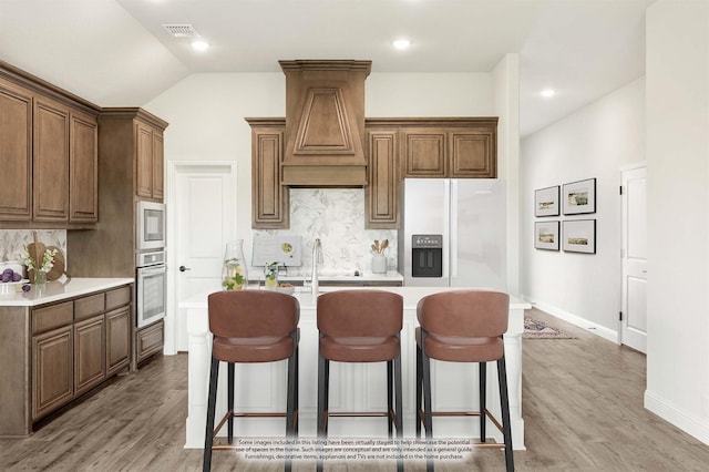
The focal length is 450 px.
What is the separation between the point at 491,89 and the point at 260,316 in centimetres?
395

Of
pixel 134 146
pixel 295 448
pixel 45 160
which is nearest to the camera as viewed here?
pixel 295 448

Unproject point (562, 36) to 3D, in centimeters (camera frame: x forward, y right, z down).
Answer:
(397, 185, -178)

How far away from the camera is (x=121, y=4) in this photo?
11.3 feet

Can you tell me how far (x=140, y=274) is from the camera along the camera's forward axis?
4.29 metres

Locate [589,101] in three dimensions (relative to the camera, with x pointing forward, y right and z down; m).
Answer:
(5.90, 3.12, -1.79)

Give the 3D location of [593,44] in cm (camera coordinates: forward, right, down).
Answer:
(413, 221, -177)

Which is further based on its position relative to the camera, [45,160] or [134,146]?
[134,146]

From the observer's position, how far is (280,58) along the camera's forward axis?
4535mm

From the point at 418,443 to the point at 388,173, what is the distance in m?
2.77

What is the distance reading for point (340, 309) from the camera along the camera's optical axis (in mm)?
2256

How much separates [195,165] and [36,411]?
2.80m

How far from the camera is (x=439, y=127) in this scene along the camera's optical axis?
15.3ft

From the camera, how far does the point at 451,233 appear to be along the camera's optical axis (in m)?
4.27

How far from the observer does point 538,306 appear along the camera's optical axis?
25.0 feet

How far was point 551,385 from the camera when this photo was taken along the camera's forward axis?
3.89 metres

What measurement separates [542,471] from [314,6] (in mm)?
3538

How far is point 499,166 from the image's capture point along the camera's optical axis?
15.1ft

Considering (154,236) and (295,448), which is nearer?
(295,448)

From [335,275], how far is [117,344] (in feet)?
6.95

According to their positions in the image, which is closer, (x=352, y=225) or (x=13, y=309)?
(x=13, y=309)

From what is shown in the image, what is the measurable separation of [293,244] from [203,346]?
2.23 meters

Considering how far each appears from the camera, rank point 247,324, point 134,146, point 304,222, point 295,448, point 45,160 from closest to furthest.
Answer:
point 247,324 → point 295,448 → point 45,160 → point 134,146 → point 304,222
